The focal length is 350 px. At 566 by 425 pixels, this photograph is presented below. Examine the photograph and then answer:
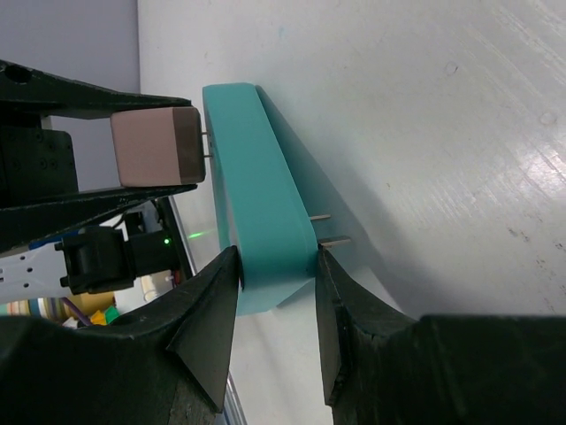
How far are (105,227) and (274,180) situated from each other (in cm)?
41.3

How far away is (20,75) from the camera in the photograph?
0.501 feet

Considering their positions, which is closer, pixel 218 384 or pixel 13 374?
pixel 13 374

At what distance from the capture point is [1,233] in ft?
0.491

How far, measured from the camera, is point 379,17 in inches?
4.72

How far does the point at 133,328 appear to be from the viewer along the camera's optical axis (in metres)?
0.064

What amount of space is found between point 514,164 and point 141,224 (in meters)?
0.822

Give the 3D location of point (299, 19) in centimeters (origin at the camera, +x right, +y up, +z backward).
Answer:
(0.4, 9.0, -16.2)

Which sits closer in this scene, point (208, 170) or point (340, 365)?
point (340, 365)

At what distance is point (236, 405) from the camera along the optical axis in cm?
41.3

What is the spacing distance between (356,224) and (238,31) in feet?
0.501

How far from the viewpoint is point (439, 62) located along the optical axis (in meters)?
0.104

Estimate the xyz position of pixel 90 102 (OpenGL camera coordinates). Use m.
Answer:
(-0.098, 0.053, -0.170)

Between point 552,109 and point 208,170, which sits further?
point 208,170

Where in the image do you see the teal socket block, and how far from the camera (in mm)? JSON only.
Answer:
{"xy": [252, 169], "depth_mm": 159}

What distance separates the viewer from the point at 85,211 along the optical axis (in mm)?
173

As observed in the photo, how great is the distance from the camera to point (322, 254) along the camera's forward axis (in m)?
0.129

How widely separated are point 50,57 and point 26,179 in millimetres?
454
